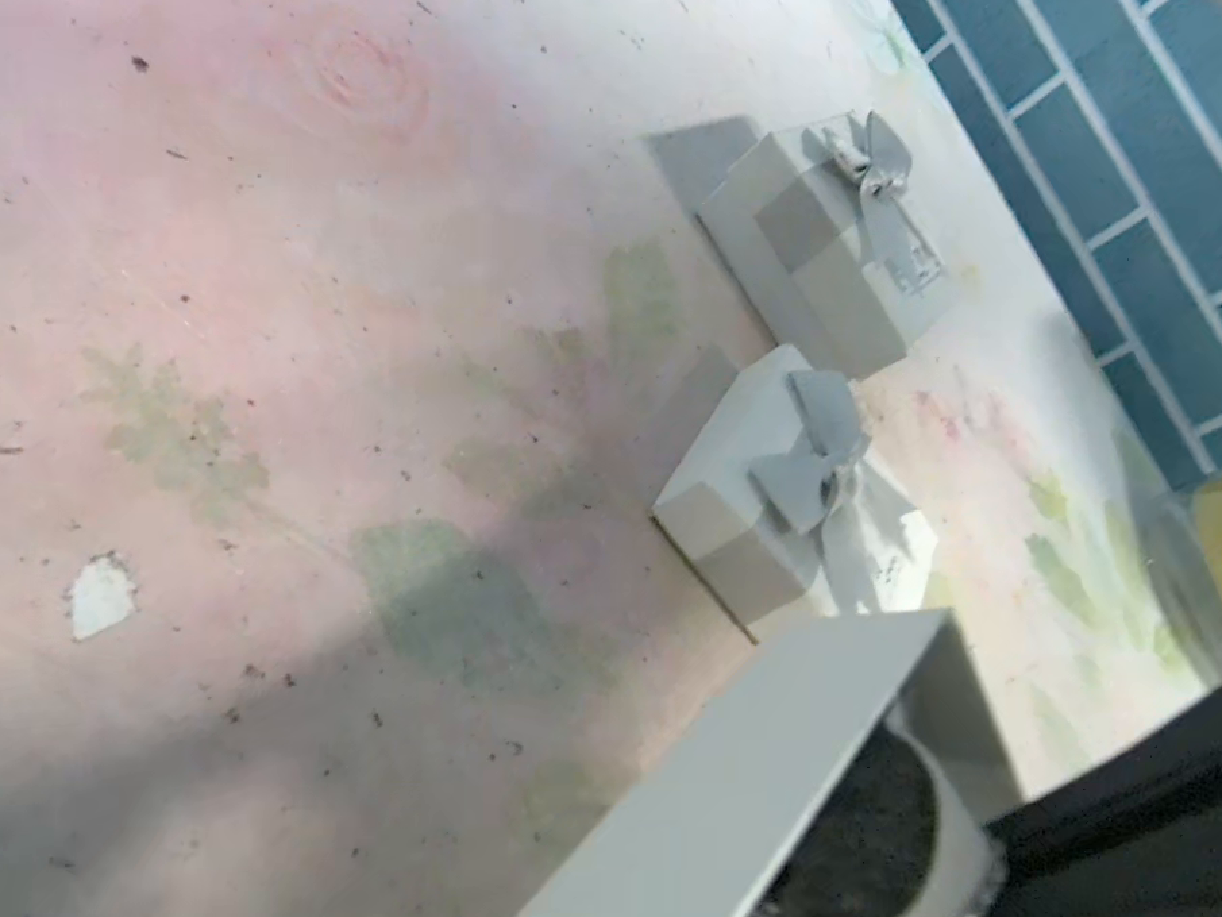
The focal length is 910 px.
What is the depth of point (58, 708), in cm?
12.7
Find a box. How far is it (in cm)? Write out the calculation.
Pixel: (824, 243)
Edge pixels: (773, 134), (907, 352)
Size in pixels = sqrt((907 - 773)^2 + (352 - 134)^2) = 256 px
True size ≈ 7.2 cm
Depth = focal length * true size / size in pixels = 910 * 7.2 / 256 = 25.6 cm
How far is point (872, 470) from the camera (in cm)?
25.0
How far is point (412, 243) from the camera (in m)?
0.21
